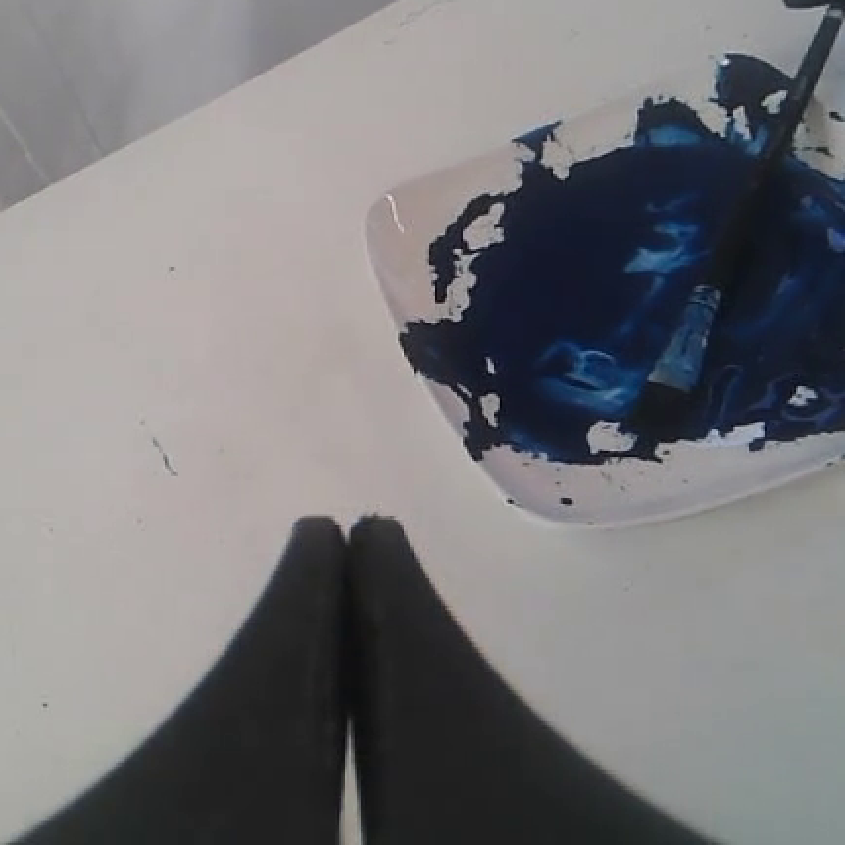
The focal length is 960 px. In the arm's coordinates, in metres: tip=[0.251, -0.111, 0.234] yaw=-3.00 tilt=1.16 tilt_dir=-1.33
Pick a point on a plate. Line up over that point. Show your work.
Plate: at (591, 491)
Going straight down, the gripper lands: below the picture
Gap right in the picture ~ 0.052 m
Gap up in the picture ~ 0.166 m
Picture right, in the arm's axes = (cos(yaw), sin(yaw)) = (cos(-3.00), sin(-3.00)) = (-0.990, -0.141)
Picture up, in the arm's axes = (-sin(yaw), cos(yaw)) = (0.141, -0.990)
Move = gap right * picture right + gap up * picture up = 0.052 * (-0.990, -0.141) + 0.166 * (0.141, -0.990) = (-0.028, -0.172) m
Goal = tip + move = (0.251, -0.111) + (-0.028, -0.172) = (0.223, -0.283) m
Length of the move = sqrt((-0.028)**2 + (-0.172)**2) = 0.174 m
Already lined up (within 0.02 m)? 0.174 >= 0.02, so no
